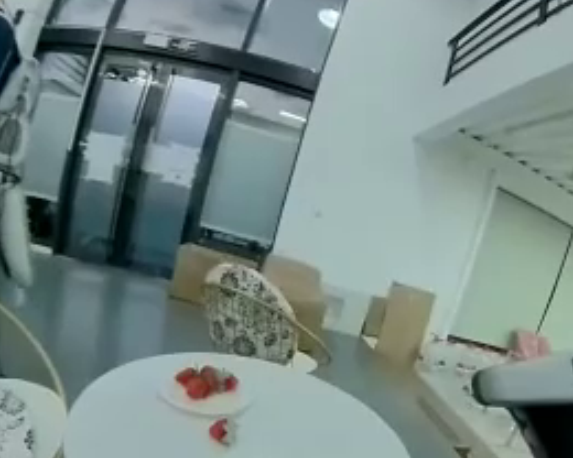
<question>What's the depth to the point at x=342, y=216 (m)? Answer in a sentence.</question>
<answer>The point at x=342, y=216 appears at a camera distance of 3.719 m.</answer>
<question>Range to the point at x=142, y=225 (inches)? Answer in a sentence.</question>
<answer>In camera coordinates, the point at x=142, y=225 has a depth of 152.7 in.</answer>
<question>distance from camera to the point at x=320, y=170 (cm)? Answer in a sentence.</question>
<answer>The camera sees the point at x=320, y=170 at a depth of 371.8 cm.</answer>
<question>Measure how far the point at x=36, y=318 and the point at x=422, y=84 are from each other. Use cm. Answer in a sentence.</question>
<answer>The 3D distance between the point at x=36, y=318 and the point at x=422, y=84 comes to 437.1 cm.</answer>
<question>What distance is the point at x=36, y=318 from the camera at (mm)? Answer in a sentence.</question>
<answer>The point at x=36, y=318 has a depth from the camera of 2157 mm.</answer>
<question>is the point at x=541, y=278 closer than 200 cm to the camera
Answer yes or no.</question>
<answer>No.</answer>
